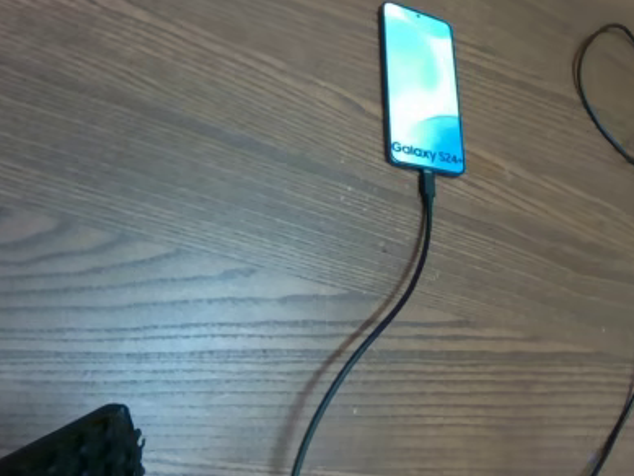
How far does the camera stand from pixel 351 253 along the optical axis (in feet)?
1.28

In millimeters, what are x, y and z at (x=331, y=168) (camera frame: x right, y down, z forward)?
(12, -52, 405)

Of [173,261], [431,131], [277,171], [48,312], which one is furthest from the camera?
[431,131]

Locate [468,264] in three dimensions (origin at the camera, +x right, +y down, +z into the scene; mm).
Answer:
(127, 22, 431)

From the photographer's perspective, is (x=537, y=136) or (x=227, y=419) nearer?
(x=227, y=419)

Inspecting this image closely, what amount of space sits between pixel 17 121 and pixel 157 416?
18.8 cm

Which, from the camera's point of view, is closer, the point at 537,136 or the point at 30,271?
the point at 30,271

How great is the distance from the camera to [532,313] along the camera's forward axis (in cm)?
44.3

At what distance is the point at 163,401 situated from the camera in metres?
0.32

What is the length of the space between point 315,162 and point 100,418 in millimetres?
323

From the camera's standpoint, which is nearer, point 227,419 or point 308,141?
point 227,419

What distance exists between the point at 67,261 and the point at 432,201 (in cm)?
26.5

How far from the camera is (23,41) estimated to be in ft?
1.14

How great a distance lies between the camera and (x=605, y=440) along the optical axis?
17.19 inches

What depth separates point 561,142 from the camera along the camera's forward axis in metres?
0.52

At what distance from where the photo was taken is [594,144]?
546 millimetres

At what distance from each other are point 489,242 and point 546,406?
0.15 meters

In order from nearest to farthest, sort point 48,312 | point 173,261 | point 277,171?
point 48,312 < point 173,261 < point 277,171

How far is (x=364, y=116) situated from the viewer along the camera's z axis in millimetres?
432

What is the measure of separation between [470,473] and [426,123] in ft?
0.93

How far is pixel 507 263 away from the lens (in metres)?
0.45

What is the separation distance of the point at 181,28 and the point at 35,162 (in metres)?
0.14

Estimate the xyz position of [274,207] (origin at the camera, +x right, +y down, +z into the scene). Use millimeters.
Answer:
(-28, -21, 378)
